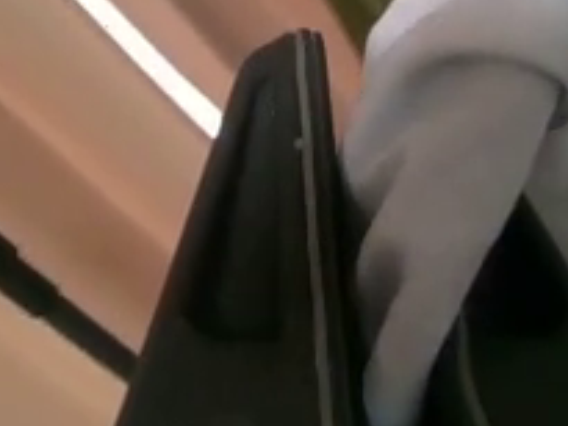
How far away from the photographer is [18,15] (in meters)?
0.695

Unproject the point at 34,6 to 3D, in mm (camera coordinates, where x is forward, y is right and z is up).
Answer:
(690, -193, 160)

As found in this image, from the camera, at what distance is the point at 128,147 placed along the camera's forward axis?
808 mm

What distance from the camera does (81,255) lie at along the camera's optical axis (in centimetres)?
85.5

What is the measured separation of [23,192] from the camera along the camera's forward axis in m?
0.801

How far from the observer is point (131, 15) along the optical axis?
27.82 inches

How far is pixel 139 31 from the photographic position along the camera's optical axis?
71.9cm

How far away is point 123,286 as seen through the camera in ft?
2.930

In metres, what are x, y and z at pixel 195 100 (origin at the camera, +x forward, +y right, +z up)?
(0.777, -0.076, 0.098)

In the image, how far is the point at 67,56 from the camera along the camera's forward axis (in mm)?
728

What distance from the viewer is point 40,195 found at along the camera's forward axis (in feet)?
2.671
